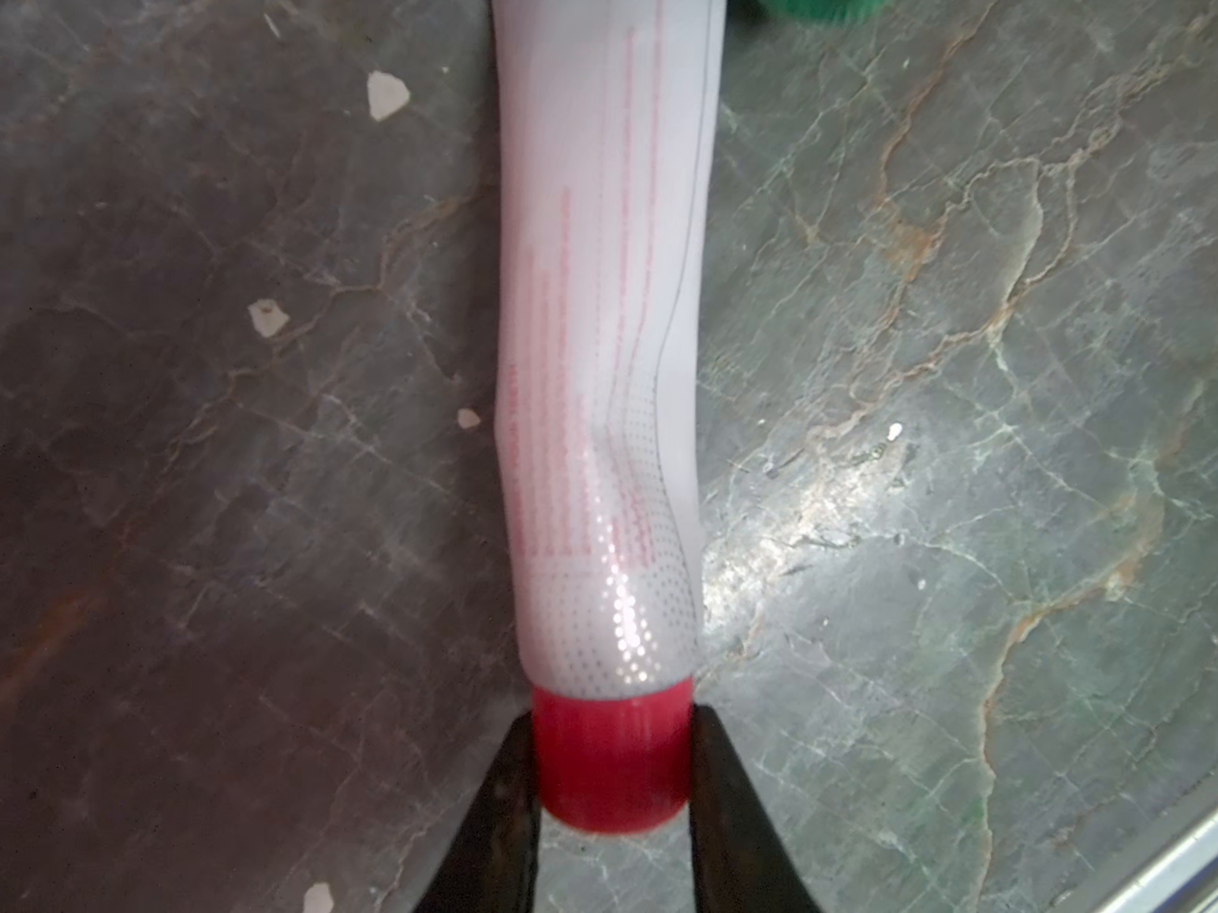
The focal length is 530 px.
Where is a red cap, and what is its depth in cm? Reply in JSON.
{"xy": [610, 747], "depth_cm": 7.7}
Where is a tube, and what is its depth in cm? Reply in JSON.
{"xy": [610, 37], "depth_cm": 8.8}
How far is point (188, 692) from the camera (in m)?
0.109
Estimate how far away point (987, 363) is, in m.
0.124
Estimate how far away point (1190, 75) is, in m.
0.127
